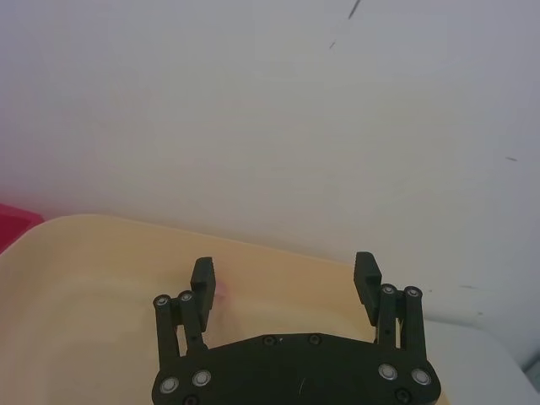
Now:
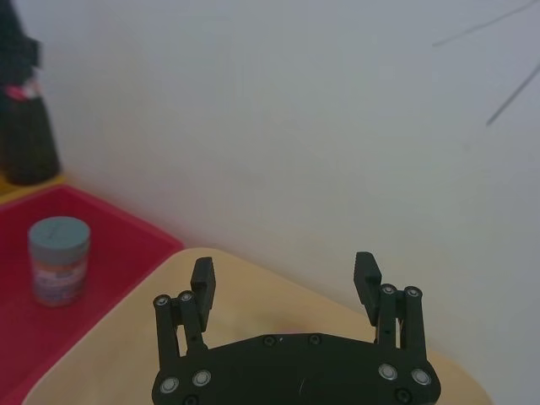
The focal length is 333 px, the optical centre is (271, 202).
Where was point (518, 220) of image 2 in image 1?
[393, 114]
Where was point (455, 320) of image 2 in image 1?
[354, 228]
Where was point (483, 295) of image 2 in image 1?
[374, 197]
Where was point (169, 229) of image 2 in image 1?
[25, 201]
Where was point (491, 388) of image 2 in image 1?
[393, 281]
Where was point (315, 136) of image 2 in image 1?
[169, 52]
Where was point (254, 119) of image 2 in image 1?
[90, 41]
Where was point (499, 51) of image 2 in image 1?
out of view
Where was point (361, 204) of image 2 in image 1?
[240, 126]
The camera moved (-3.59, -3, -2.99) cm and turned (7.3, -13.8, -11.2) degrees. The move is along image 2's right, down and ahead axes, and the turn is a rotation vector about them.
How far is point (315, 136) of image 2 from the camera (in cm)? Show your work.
In image 1: (169, 52)
Lens distortion: small
With the camera's turn undone = (169, 52) rotated by (-7.3, 13.8, 11.2) degrees = (279, 96)
Shift in y = 96 - 136 = -40 px
Pixels from centre = 96 - 202 = -106 px
Depth = (focal length * move down - pixels from centre * move ahead) / shift = (333 * (-3) - (-106) * (-2.99)) / (-40) = (-999 - 316.94) / (-40) = -1315.94 / (-40) = 32.9 cm
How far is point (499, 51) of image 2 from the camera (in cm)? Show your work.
In image 1: out of view, so can't triangulate
Estimated depth: about 25.6 cm
